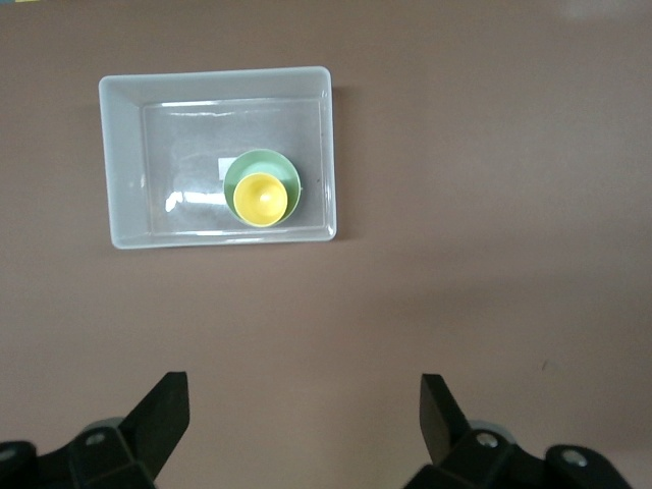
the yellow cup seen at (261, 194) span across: 7.7 cm
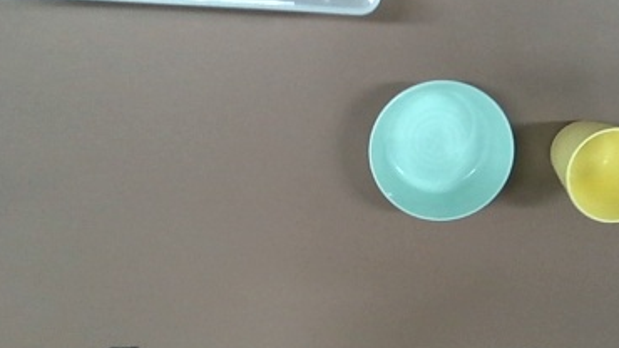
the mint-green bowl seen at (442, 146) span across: 12.1 cm
